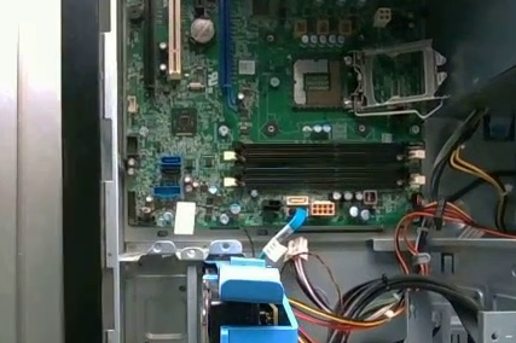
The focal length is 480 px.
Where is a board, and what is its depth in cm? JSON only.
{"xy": [273, 36], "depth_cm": 39.1}
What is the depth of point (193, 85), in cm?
38.7
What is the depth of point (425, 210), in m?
0.361
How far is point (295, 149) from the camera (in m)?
0.387
